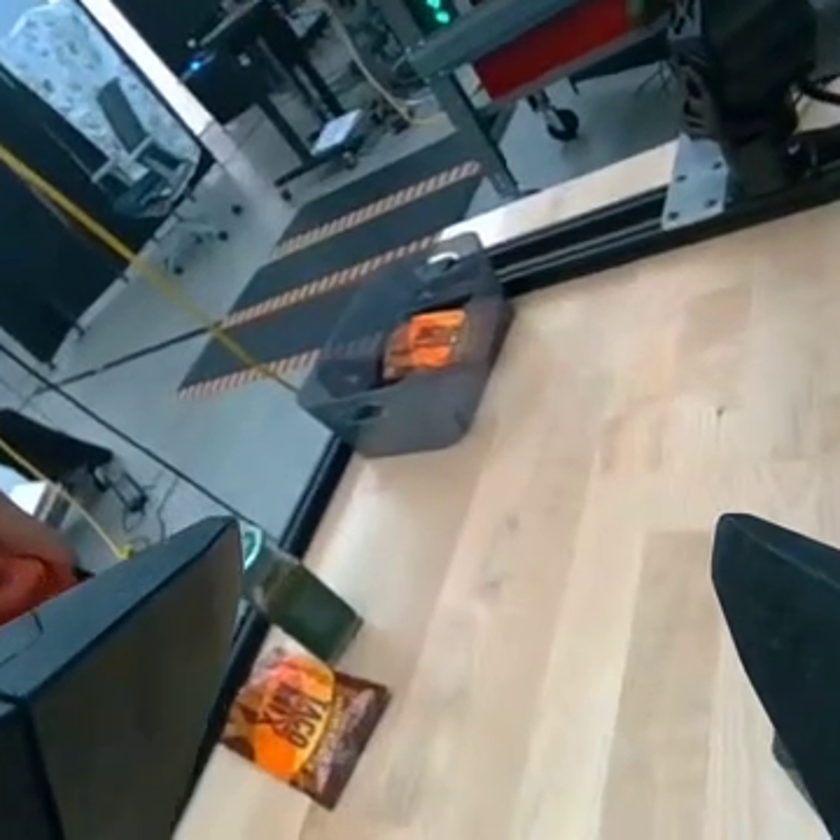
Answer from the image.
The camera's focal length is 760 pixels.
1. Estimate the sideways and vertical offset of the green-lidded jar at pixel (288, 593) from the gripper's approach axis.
Shift 8.6 cm to the left and 22.0 cm down.
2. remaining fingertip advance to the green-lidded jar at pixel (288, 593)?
33.7 cm.
